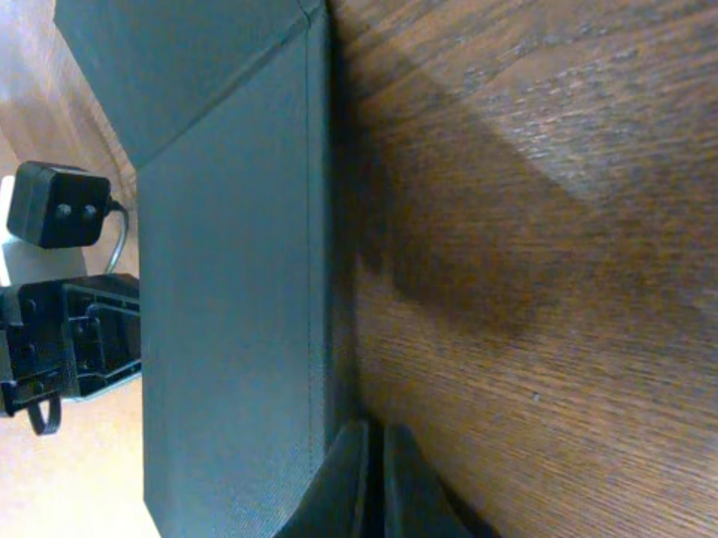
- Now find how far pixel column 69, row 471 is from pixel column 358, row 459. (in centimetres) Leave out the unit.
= 95.5
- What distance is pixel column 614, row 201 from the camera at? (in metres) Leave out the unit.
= 0.072
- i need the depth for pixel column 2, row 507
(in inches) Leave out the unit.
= 31.0
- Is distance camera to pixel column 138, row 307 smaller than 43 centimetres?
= yes
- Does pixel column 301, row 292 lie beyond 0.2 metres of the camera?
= no
